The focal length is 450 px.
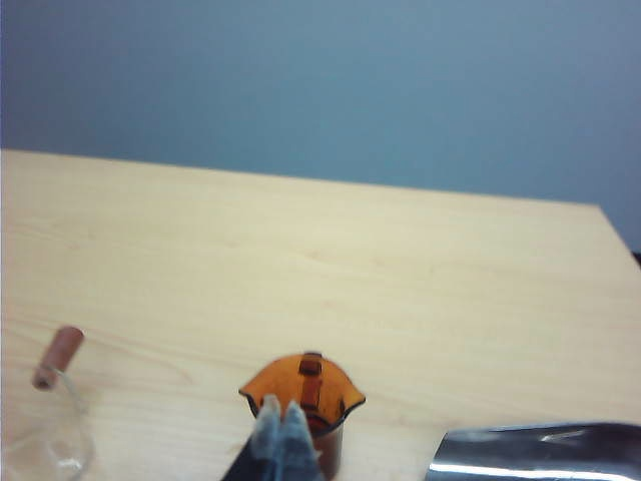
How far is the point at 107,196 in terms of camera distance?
0.605m

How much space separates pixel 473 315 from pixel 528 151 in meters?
0.287

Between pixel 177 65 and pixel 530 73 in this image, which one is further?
pixel 177 65

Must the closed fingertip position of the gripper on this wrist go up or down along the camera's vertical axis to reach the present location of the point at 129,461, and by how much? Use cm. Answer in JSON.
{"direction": "down", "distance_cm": 10.3}

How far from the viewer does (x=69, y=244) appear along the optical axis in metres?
0.503

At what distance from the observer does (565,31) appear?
0.514 metres

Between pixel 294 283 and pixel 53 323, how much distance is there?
21.4 cm

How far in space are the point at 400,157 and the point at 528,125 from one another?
6.48 inches

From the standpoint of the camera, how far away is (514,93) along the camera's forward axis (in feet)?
1.840

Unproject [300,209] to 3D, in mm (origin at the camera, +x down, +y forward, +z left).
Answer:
(-38, 590, 33)

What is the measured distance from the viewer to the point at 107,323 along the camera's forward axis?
0.396 m

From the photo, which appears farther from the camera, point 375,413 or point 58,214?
point 58,214

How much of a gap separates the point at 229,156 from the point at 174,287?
11.35 inches

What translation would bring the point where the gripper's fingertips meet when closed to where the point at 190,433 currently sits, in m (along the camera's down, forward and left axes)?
(0.093, 0.211, 0.082)

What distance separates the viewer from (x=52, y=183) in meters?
0.634

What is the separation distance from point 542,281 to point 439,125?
242 mm

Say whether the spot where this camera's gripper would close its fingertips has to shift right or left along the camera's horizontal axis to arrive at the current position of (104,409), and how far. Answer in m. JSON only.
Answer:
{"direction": "left", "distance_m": 0.147}

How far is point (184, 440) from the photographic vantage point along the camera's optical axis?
30.2cm

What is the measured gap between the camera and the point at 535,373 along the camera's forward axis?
0.361m

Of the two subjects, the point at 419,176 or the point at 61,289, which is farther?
the point at 419,176

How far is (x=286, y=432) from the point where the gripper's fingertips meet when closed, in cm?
1.0

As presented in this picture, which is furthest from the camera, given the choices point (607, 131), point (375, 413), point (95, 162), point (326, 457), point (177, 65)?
point (95, 162)

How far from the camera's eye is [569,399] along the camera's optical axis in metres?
0.341

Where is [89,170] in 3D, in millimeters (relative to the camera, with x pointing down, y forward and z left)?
(-101, 675, 349)

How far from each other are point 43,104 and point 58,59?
0.269ft

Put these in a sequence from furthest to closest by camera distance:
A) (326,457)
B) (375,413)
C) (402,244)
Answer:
(402,244)
(375,413)
(326,457)

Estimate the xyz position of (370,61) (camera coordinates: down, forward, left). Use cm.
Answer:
(-22.0, 56.7, -5.4)
